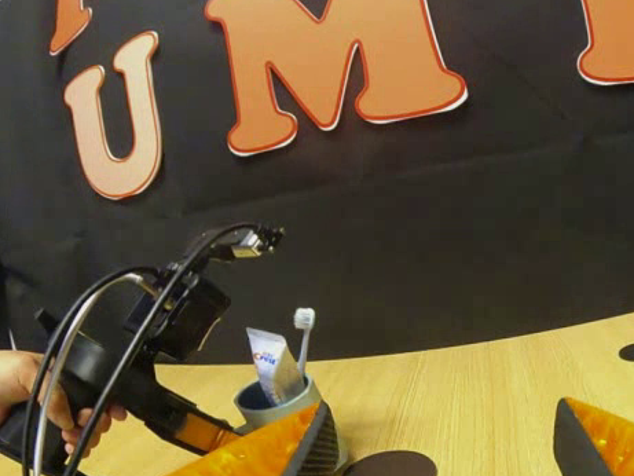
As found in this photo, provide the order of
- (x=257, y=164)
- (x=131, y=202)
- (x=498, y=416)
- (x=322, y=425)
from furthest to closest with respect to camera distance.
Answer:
(x=131, y=202) → (x=257, y=164) → (x=498, y=416) → (x=322, y=425)

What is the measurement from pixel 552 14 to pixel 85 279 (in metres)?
1.07

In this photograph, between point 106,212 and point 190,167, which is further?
point 106,212

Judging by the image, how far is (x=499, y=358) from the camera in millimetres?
545

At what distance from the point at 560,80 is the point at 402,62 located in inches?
8.37

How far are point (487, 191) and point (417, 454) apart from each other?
384 millimetres

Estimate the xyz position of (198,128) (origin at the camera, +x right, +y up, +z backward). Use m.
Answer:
(-0.208, 0.202, -0.707)

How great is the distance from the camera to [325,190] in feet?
2.11

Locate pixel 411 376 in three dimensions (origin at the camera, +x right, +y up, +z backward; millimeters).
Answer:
(123, -219, -575)

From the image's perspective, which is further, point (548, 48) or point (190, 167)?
point (190, 167)

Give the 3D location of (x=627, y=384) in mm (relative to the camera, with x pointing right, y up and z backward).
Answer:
(319, -188, -361)

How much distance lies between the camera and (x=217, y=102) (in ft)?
2.23

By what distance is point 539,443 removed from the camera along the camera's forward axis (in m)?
0.33

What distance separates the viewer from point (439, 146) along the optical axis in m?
0.56

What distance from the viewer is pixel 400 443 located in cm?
41.0

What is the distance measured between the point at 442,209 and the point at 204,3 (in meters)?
0.57

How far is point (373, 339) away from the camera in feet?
2.25

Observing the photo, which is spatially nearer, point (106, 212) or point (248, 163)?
point (248, 163)

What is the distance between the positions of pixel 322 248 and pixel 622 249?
1.450 ft

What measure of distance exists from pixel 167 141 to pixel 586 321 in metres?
0.77

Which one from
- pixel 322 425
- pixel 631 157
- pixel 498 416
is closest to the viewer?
pixel 322 425

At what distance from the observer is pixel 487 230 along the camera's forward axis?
56.6cm

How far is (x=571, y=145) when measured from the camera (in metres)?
0.48
